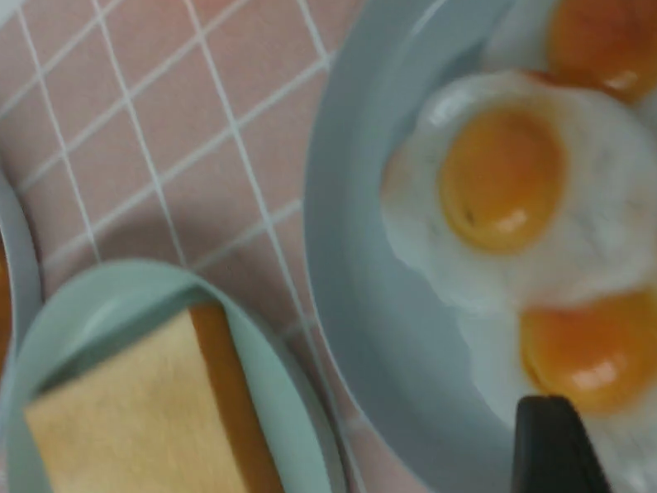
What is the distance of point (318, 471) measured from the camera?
268 mm

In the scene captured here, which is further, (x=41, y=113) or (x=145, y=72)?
(x=41, y=113)

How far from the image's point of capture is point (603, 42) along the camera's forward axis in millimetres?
202

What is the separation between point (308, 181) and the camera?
0.257 m

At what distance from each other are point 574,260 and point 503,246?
0.80 inches

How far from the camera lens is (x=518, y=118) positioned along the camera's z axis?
211mm

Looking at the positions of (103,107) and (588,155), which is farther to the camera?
(103,107)

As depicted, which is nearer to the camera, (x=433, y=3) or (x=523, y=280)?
(x=523, y=280)

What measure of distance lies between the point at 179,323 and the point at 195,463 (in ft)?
0.170

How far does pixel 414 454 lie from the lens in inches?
9.04

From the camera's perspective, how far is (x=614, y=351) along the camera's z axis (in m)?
0.198

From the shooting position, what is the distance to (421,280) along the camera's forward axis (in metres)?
0.243

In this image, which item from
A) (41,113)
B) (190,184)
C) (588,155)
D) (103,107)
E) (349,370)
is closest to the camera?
(588,155)

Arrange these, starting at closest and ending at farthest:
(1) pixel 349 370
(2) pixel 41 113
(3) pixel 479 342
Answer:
(3) pixel 479 342 < (1) pixel 349 370 < (2) pixel 41 113

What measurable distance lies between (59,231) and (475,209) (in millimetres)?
223

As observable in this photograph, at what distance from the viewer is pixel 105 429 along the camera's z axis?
309 millimetres

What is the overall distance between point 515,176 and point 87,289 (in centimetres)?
19.9

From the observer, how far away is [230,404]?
0.911 ft

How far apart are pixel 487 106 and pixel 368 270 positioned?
0.226ft

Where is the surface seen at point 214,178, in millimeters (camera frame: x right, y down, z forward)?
(-45, -27, 303)

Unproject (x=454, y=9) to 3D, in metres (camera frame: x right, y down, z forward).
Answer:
(0.040, -0.074, 0.236)

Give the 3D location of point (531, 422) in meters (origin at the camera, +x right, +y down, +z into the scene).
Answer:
(0.028, 0.024, 0.100)

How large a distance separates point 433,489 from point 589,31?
13.8cm
